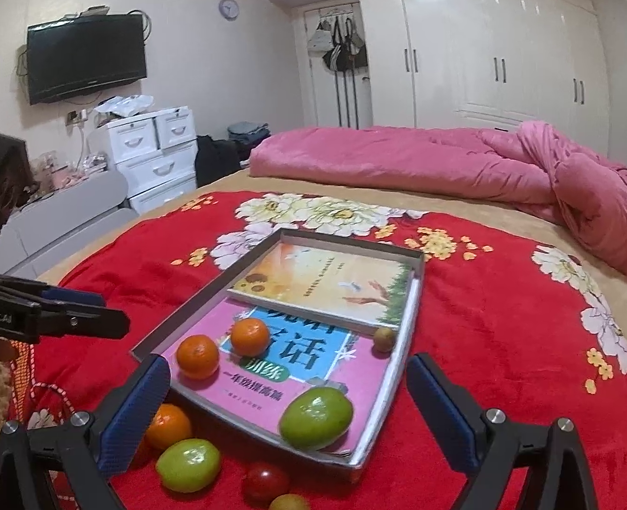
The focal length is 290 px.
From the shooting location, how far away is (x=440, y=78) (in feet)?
6.613

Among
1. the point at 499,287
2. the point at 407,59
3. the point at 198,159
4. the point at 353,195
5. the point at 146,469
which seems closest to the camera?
the point at 146,469

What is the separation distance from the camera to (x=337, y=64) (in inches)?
111.34

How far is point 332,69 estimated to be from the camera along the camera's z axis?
9.548 ft

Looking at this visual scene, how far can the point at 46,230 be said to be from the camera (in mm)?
818

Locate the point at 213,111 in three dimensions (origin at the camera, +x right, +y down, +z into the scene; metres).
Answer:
(-0.794, -1.193, 2.056)

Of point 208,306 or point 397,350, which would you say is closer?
point 397,350

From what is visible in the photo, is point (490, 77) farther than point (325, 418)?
Yes

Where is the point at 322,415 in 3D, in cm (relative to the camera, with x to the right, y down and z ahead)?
(0.7, 10.6, 17.0)

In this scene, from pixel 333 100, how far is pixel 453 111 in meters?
1.538

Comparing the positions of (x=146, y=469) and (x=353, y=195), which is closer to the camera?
(x=146, y=469)

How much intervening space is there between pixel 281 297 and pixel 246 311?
4.4cm

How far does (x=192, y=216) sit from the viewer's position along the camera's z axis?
587mm

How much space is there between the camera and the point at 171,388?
0.194 metres

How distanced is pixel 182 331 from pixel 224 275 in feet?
0.299

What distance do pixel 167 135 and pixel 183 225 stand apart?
1.150 m

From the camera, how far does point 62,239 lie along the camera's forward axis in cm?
90.0

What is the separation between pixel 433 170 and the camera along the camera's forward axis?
670 millimetres

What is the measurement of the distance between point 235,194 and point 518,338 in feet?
2.131

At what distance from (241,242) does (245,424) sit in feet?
1.055

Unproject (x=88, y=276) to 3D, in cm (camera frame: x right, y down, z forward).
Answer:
(-38.3, 3.2, 38.4)

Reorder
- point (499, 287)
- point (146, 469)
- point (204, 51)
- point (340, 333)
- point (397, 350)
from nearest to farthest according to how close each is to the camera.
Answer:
point (146, 469) < point (397, 350) < point (340, 333) < point (499, 287) < point (204, 51)

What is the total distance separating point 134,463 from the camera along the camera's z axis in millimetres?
154
